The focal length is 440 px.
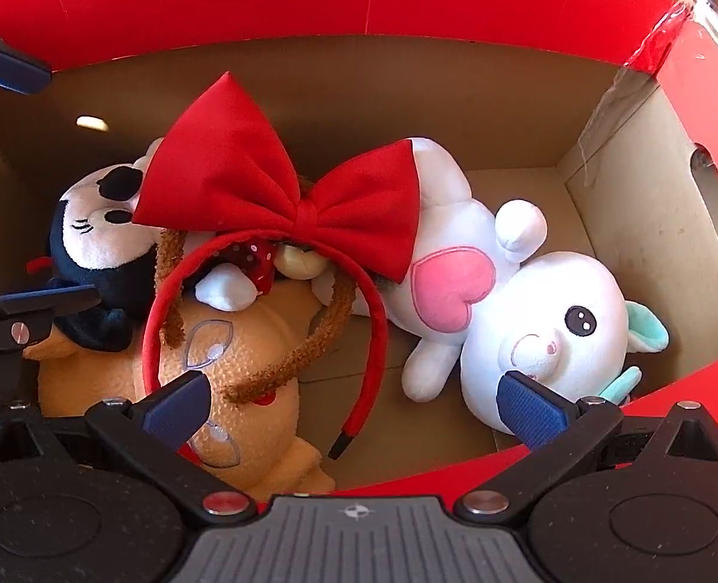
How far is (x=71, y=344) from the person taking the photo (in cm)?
17.9

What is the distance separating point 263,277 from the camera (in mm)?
216

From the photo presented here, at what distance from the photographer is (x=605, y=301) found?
0.221 metres

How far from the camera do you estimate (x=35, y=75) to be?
12.2cm

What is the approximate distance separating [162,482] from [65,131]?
0.852ft

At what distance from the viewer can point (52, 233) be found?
17.3 cm

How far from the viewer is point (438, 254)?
9.54 inches

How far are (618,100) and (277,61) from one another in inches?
10.12

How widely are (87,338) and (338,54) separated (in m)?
0.205

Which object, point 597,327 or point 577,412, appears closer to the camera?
point 577,412

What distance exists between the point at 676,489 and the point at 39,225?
0.351m

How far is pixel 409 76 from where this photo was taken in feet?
0.850

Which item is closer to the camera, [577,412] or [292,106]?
[577,412]

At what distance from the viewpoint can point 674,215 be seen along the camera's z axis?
26.3cm

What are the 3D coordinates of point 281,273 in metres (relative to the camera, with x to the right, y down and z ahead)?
(-0.041, -0.009, 0.234)

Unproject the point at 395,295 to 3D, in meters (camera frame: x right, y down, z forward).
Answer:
(0.021, 0.002, 0.253)
